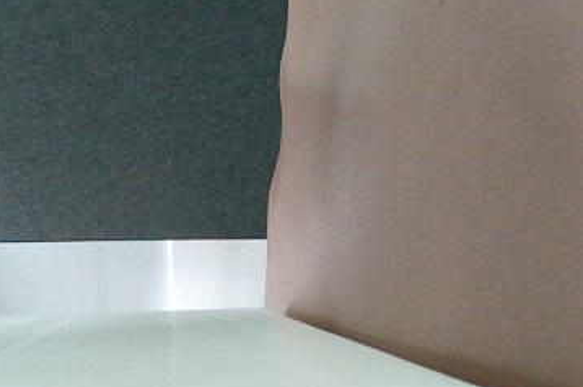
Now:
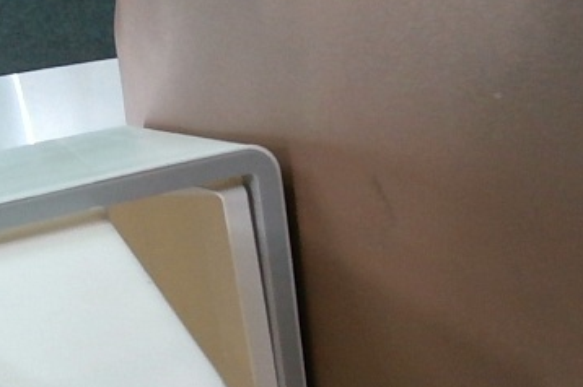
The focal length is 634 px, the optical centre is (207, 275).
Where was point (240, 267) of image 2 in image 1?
out of view
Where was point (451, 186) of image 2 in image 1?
out of view
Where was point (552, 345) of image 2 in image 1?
out of view
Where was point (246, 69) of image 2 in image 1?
[503, 243]
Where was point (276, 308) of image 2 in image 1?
out of view
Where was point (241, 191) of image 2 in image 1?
out of view
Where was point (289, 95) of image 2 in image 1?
out of view
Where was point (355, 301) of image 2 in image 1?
out of view
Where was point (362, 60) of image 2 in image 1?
out of view
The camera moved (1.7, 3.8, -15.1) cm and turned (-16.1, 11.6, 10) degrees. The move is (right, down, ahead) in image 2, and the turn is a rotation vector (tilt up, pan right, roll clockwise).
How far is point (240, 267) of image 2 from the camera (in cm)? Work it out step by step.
In image 1: out of view, so can't triangulate
Estimated depth: about 30.3 cm
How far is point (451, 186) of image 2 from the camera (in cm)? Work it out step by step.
In image 1: out of view, so can't triangulate
Estimated depth: about 17.9 cm
